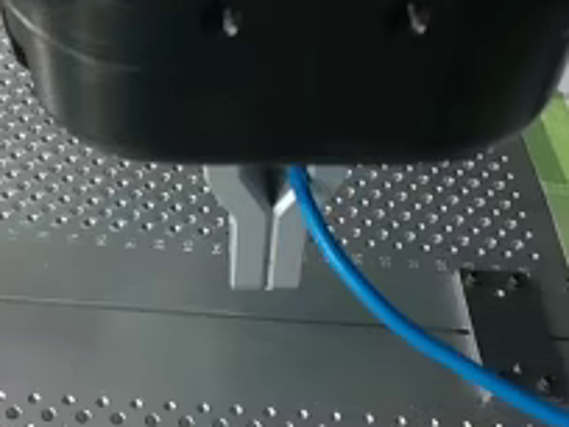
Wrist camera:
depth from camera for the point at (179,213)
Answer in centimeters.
Its depth is about 60.0 cm.
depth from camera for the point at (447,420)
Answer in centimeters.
Its depth is about 52.7 cm.
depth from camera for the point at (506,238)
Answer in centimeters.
Its depth is about 64.0 cm.
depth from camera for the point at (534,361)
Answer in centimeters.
Its depth is about 56.5 cm.
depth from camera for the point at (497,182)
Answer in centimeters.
Its depth is about 67.9 cm.
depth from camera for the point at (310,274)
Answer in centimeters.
Its depth is about 58.4 cm.
